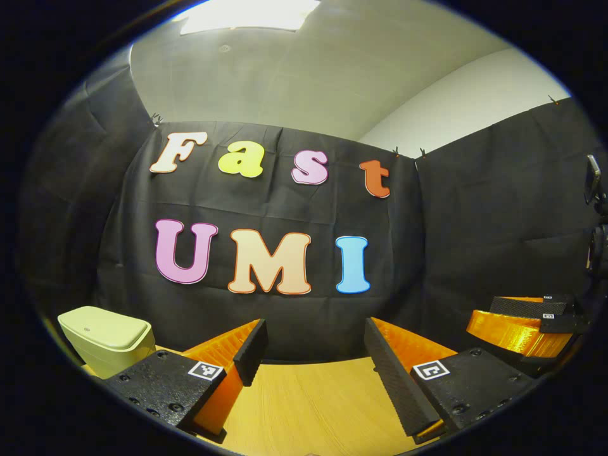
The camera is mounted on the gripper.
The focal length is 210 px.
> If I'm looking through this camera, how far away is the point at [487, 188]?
That's 59.5 cm.
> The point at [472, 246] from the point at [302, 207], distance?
About 78.5 cm.
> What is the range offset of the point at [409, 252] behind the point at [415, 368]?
It's 74.3 cm farther away.
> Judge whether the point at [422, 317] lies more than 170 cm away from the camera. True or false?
false
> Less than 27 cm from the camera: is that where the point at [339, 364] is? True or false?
false
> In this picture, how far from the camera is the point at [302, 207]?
The point at [302, 207] sits about 87.7 cm away.
